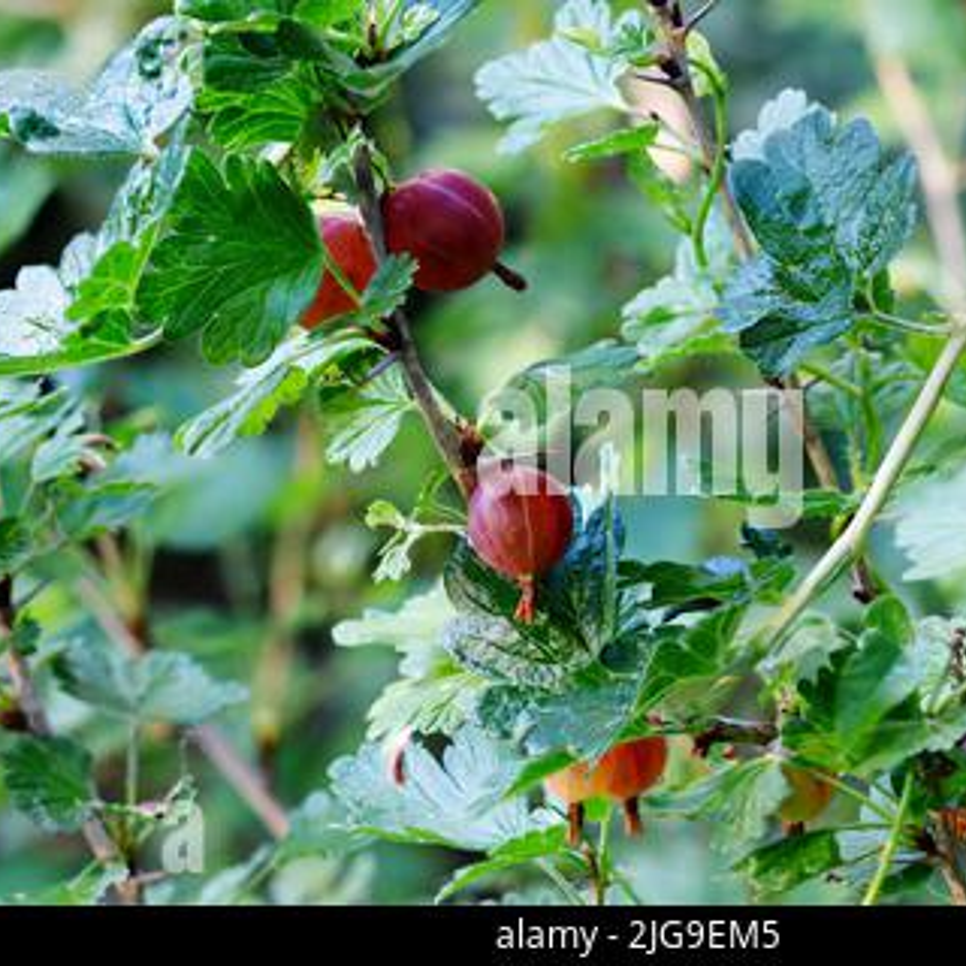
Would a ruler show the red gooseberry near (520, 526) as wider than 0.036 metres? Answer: no
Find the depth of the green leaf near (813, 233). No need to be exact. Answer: ~0.44 metres
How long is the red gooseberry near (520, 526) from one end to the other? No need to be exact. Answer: ~0.02 metres
